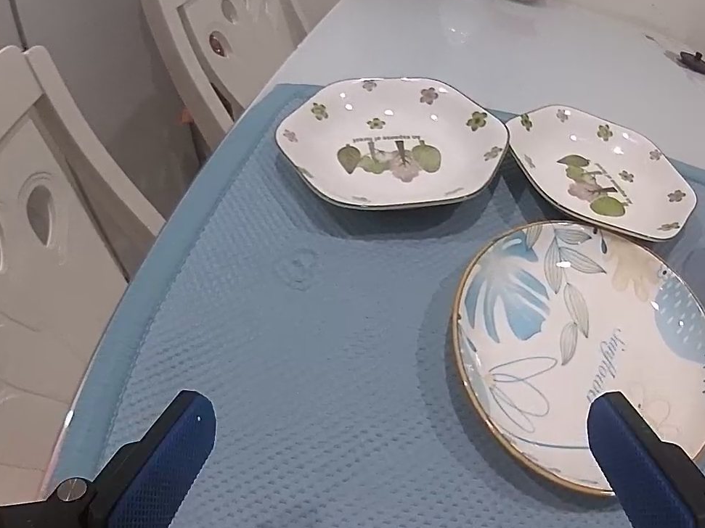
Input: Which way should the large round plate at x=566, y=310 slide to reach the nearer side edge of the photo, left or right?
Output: right
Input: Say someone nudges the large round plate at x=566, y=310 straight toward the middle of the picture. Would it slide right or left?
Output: left
